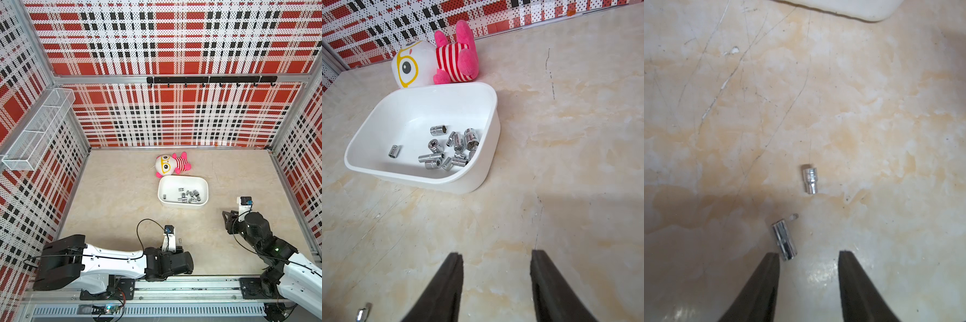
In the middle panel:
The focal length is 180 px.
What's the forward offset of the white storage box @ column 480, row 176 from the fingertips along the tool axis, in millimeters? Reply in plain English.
Estimated 153mm.

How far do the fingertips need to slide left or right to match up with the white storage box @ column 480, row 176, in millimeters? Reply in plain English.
Best guess: 20mm left.

